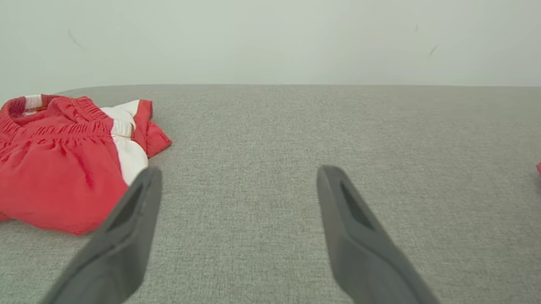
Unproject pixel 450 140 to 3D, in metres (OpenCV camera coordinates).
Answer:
(0.161, -0.010, 0.363)

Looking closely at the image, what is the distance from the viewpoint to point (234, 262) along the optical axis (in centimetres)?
24.1

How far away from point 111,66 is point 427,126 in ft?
1.682

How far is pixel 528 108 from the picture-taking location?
439 millimetres

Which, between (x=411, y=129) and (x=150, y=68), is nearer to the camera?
(x=411, y=129)

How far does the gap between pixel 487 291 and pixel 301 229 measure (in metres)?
0.113

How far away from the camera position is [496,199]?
293mm

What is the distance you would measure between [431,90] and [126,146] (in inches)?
14.36

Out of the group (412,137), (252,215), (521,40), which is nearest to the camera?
(252,215)

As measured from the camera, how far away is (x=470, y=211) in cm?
28.2

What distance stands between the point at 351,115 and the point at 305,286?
0.222m

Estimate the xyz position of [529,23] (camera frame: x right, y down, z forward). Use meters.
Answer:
(0.406, -0.202, 0.646)

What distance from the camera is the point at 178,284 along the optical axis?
227 millimetres

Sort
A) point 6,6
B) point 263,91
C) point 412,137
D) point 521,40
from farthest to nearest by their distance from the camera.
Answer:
point 521,40 > point 6,6 > point 263,91 > point 412,137

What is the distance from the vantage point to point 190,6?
61.3 cm

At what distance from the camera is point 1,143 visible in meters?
0.327

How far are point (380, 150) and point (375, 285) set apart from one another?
0.910 ft

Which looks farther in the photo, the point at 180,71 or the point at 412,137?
the point at 180,71

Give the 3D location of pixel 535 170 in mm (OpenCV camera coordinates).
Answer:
(212, 15, 326)

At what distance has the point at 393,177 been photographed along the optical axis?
31.2cm

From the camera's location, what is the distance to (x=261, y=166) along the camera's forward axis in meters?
0.322

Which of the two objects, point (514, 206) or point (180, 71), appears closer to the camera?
point (514, 206)

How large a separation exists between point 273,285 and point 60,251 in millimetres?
144
